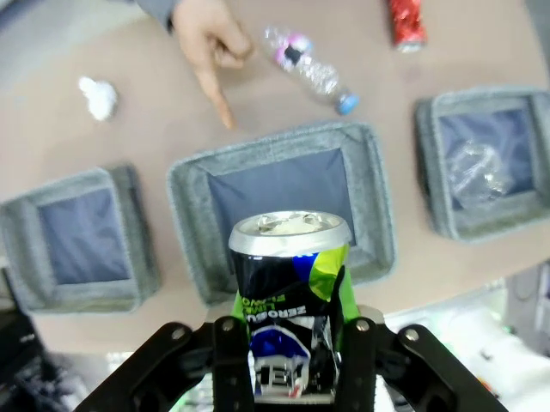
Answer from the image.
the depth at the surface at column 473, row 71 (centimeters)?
I'd estimate 44 centimeters.
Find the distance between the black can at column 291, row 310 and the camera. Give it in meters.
I'd say 0.11 meters.
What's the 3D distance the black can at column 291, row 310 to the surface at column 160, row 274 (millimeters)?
My estimate is 442 millimeters.
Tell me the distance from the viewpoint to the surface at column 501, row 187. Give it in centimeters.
I'd estimate 45 centimeters.
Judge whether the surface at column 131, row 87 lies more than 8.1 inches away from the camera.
yep
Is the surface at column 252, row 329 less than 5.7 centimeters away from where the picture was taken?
nope
